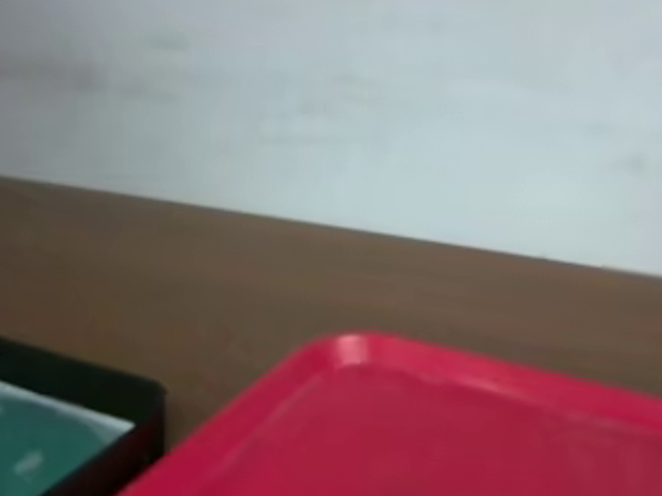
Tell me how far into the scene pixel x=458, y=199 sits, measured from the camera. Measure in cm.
65.1 centimeters
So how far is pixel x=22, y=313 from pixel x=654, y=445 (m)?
0.471 meters
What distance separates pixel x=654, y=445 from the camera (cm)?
37.0 centimeters
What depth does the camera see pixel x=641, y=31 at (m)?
0.525 meters
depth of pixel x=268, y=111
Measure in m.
0.715 meters
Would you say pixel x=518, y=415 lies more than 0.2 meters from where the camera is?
yes
